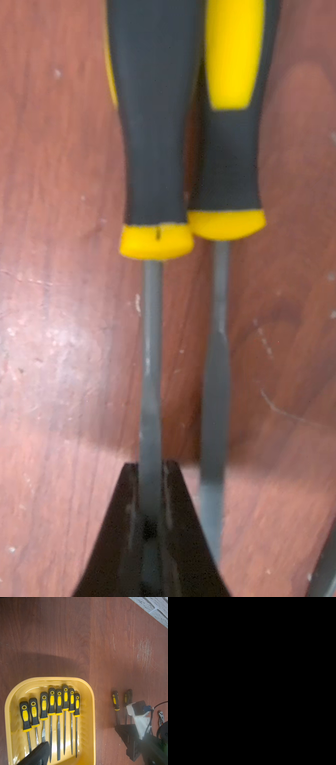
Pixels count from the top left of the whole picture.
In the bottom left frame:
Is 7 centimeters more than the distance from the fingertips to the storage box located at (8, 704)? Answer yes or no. No
